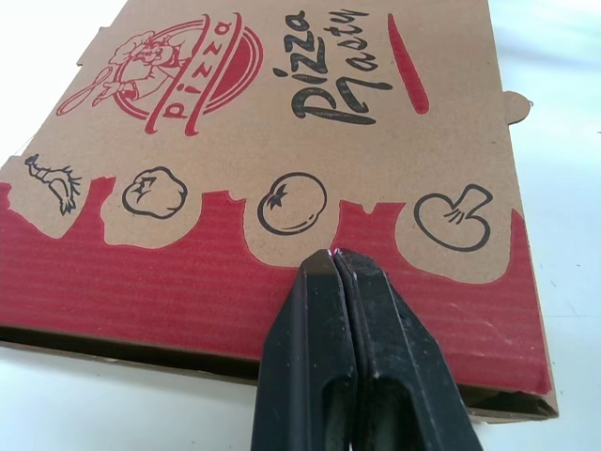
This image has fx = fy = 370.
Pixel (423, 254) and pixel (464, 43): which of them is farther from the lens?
pixel (464, 43)
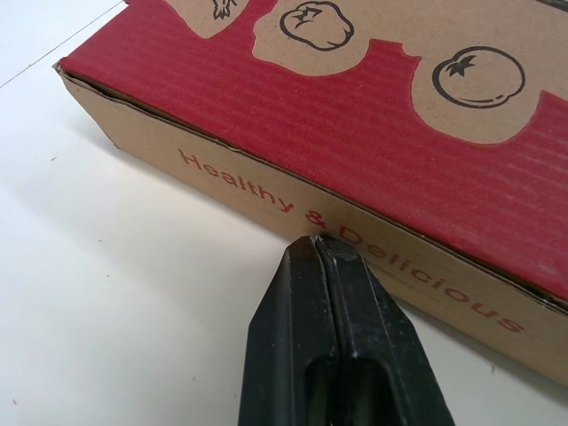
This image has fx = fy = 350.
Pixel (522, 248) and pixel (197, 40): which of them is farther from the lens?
pixel (197, 40)
